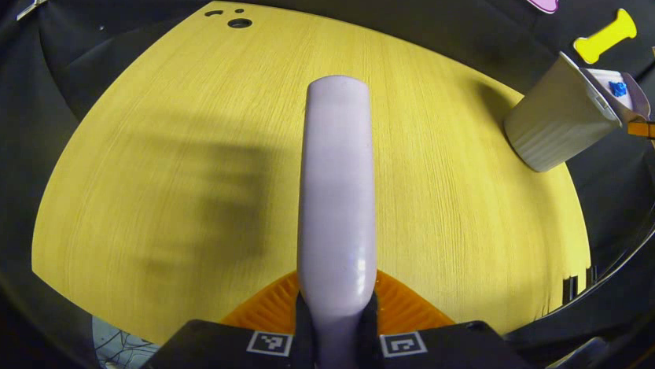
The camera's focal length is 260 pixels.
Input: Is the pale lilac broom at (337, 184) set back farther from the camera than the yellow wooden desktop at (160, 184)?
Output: No
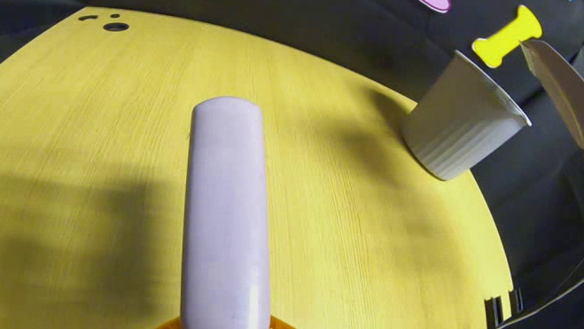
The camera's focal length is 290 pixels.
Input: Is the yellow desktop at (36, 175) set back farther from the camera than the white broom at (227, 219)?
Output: Yes
